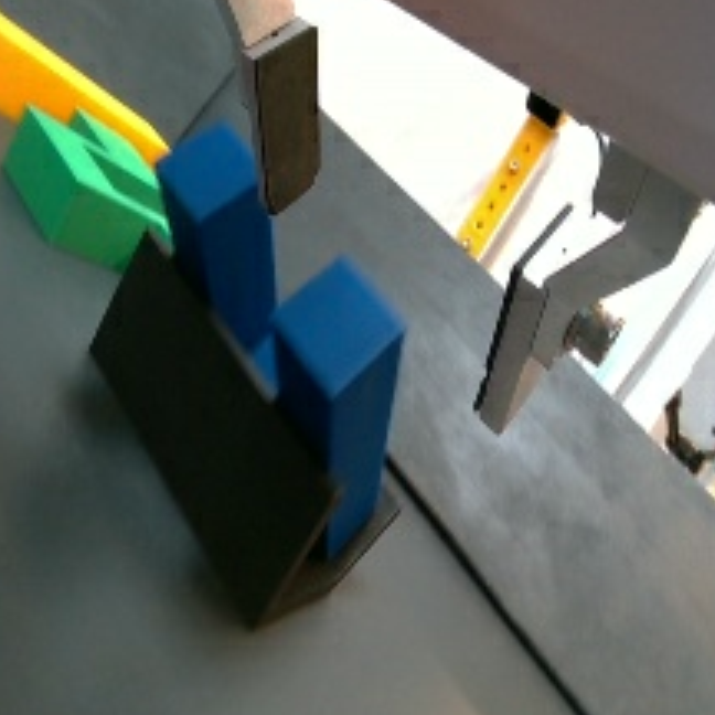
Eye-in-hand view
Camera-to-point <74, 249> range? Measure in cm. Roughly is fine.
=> 27
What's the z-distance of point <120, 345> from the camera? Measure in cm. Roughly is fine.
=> 21
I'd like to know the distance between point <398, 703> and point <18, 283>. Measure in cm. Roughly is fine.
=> 21
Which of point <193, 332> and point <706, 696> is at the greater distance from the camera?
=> point <706, 696>
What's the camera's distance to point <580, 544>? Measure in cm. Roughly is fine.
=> 39
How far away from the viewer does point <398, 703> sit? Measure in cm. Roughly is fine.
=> 20
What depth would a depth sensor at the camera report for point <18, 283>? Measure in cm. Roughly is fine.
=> 22
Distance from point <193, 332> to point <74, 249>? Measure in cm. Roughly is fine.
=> 12
